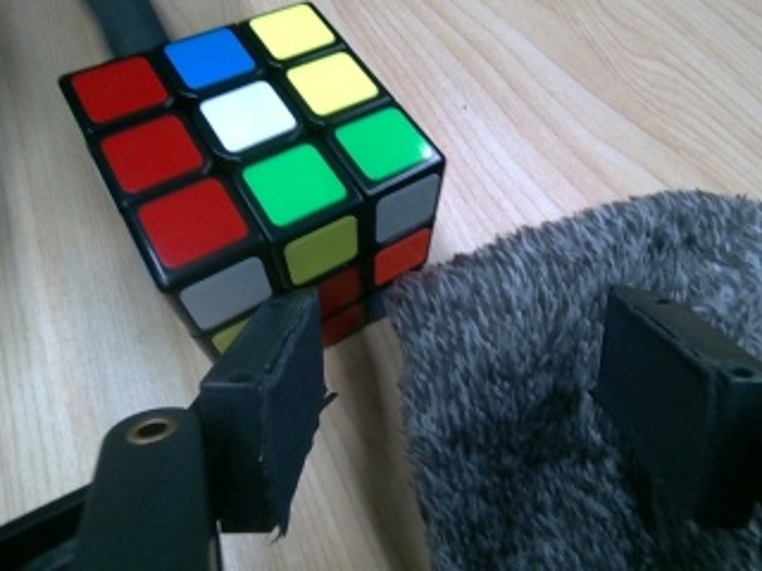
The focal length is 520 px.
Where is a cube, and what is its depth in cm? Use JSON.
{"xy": [270, 165], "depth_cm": 10.2}
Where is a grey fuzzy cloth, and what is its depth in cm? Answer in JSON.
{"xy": [536, 498], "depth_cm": 10.6}
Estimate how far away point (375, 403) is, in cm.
13.3
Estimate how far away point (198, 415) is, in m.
0.065
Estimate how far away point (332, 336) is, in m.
0.136
